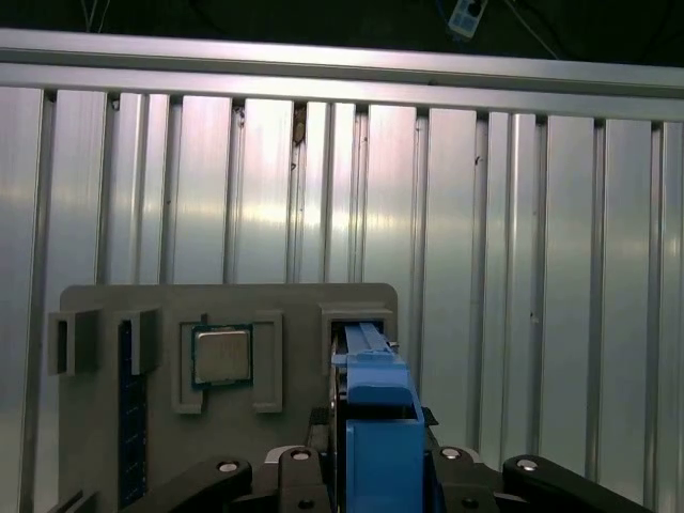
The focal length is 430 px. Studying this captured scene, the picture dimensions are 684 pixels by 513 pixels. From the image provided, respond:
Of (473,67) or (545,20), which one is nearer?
(473,67)

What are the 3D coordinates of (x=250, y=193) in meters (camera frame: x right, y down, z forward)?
(-0.057, -0.044, 0.271)

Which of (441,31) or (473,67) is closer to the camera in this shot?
(473,67)

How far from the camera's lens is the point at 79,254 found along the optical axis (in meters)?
0.266

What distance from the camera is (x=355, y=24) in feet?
3.704

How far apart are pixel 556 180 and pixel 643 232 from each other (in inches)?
2.72

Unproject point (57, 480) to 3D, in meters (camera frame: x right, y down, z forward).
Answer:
(-0.176, 0.135, 0.260)

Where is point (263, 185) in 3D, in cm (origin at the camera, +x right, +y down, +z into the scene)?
(-4.9, -5.0, 27.2)

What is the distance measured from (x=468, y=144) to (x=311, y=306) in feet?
0.482

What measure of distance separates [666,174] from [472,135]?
0.134 metres

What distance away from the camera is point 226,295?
25.8 cm

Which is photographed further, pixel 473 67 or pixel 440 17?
pixel 440 17

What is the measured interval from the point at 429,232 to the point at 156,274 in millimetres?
175

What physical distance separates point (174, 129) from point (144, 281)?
0.328 feet

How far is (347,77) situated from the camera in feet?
0.920

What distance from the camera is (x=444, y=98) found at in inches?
10.89

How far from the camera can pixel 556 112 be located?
0.279m

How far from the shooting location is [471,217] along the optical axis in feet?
0.907

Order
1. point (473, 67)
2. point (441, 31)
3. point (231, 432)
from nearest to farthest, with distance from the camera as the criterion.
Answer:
point (231, 432) < point (473, 67) < point (441, 31)

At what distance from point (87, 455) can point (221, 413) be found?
85 mm

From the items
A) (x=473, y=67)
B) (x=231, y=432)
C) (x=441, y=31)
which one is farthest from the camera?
(x=441, y=31)

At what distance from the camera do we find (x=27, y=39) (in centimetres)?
26.8

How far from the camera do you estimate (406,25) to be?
113.2cm
